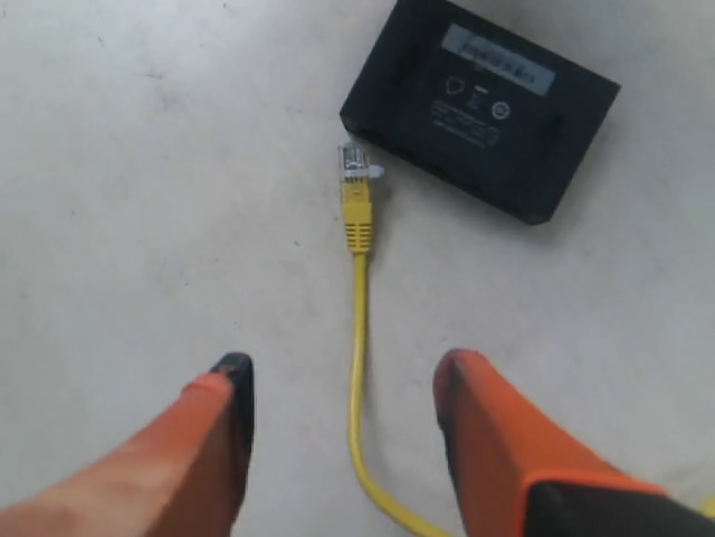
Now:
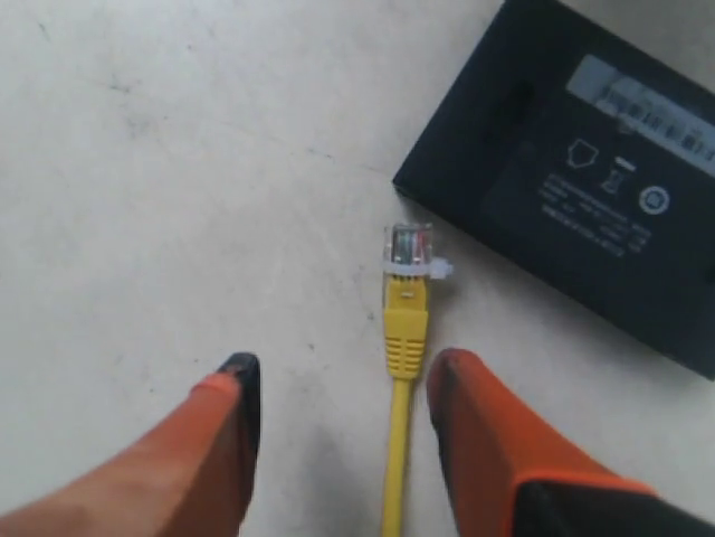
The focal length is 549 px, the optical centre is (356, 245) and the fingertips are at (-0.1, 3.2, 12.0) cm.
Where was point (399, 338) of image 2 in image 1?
[354, 223]
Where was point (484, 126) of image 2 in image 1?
[393, 73]
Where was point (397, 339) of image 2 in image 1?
[352, 224]
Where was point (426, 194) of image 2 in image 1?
[362, 119]
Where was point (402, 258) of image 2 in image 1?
[351, 165]
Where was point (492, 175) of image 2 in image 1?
[400, 103]
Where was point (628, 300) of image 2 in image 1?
[491, 175]
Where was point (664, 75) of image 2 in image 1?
[500, 33]
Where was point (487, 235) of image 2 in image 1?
[401, 141]
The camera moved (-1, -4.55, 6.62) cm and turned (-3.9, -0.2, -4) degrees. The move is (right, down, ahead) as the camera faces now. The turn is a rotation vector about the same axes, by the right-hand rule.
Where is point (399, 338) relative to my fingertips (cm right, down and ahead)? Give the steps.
In image 1: (354, 223)
Lens distortion: small
Corrected for the turn = (354, 223) rotated by (3.9, 0.2, 4) degrees = (359, 185)
Disparity in y = 185 - 338 = -153 px
Pixels from centre = 185 - 245 = -60 px
Depth = (focal length * move down - pixels from centre * move ahead) / disparity = (549 * (-4.55) - (-60) * 6.62) / (-153) = (-2497.95 - (-397.2)) / (-153) = -2100.75 / (-153) = 13.7 cm
Right of the camera = (x - centre x) * depth / focal length = (399 - 356) * 13.7 / 549 = 1.1 cm
Down from the camera = (y - centre y) * depth / focal length = (338 - 245) * 13.7 / 549 = 2.3 cm
From the fingertips = (right, down, depth) - fingertips = (1.1, 2.3, 13.7) - (-0.1, 3.2, 12.0) = (1.2, -0.9, 1.7) cm
Is that point where the fingertips would close? no
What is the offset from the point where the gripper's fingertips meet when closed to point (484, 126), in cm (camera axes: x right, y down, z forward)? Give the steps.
In image 1: (393, 73)
Lens distortion: small
Corrected for the turn = (393, 73) rotated by (3.9, 0.2, 4) degrees = (409, 34)
Disparity in y = 34 - 126 = -92 px
Pixels from centre = 34 - 245 = -211 px
Depth = (focal length * move down - pixels from centre * move ahead) / disparity = (549 * (-4.55) - (-211) * 6.62) / (-92) = (-2497.95 - (-1396.82)) / (-92) = -1101.13 / (-92) = 12.0 cm
Right of the camera = (x - centre x) * depth / focal length = (484 - 356) * 12.0 / 549 = 2.8 cm
Down from the camera = (y - centre y) * depth / focal length = (126 - 245) * 12.0 / 549 = -2.6 cm
From the fingertips = (right, down, depth) - fingertips = (2.8, -2.6, 12.0) - (-0.1, 3.2, 12.0) = (2.9, -5.8, 0.0) cm
Is that point where the fingertips would close? no
